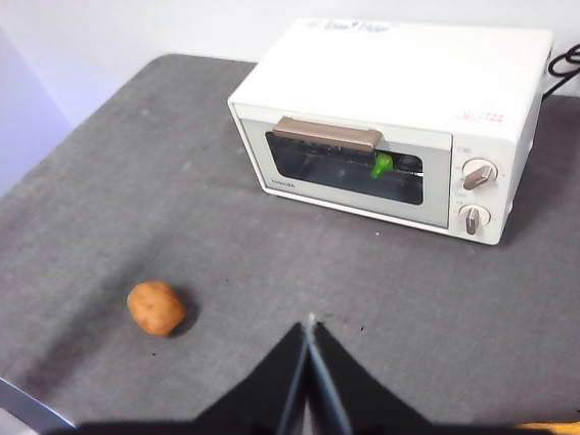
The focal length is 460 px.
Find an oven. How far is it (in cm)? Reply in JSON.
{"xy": [384, 127], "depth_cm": 52.3}
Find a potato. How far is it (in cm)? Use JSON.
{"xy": [157, 308], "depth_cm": 60.1}
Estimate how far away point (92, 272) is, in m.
0.729
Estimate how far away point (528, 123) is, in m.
0.526
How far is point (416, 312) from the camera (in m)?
0.588
